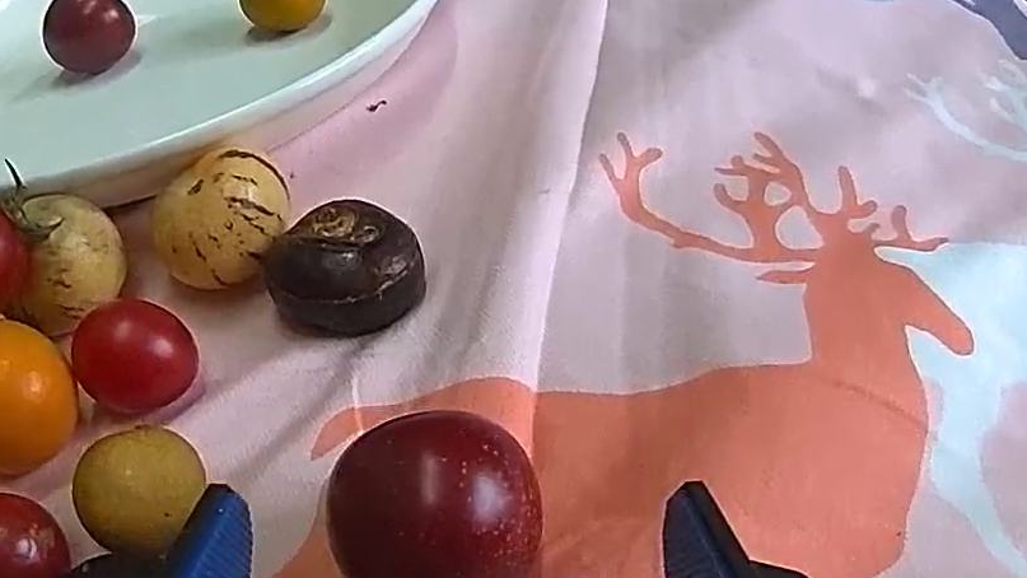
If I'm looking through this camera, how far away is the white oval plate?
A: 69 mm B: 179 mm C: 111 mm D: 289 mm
D
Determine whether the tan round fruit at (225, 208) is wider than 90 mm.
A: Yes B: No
B
